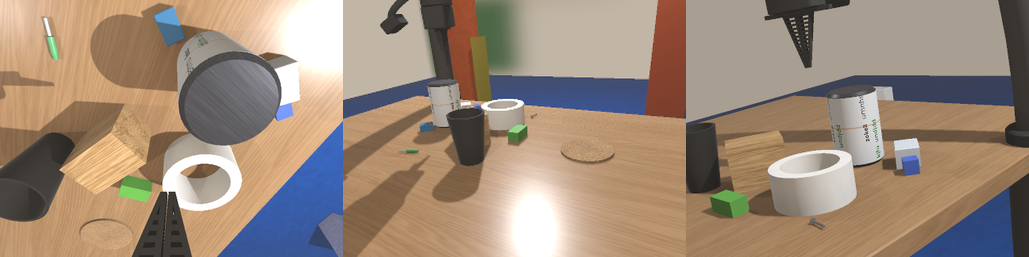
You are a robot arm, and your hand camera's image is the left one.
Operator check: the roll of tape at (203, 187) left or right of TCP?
right
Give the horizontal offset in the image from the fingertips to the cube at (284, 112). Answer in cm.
right 13.3
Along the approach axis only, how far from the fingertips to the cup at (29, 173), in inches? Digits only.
2.7
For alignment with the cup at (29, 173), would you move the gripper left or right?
left
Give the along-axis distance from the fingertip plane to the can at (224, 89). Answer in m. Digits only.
0.043
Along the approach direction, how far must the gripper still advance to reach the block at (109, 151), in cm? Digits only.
8.4
